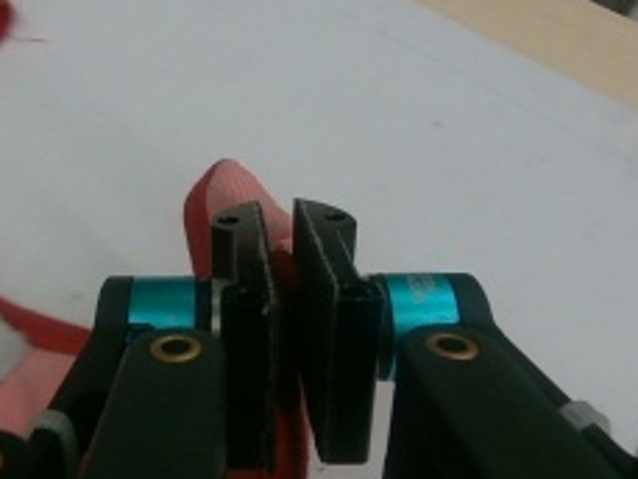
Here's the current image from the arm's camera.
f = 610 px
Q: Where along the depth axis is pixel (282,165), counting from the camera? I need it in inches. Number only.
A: 8.0
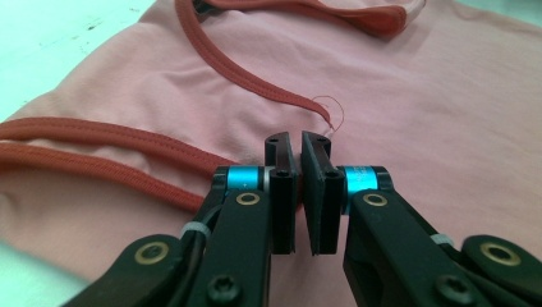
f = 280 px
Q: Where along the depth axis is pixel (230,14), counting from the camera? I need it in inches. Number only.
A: 7.5
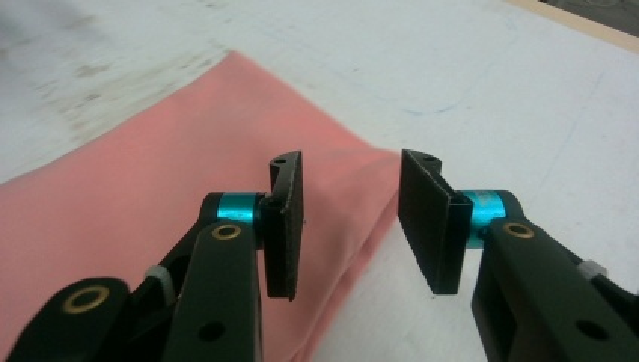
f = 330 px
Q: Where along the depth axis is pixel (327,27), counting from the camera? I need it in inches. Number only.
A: 11.1
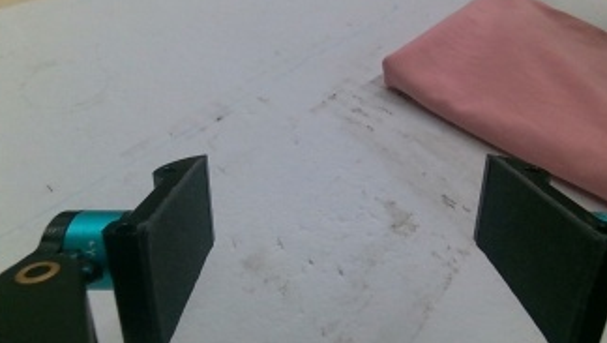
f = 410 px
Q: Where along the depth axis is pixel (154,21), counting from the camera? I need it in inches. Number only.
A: 12.5
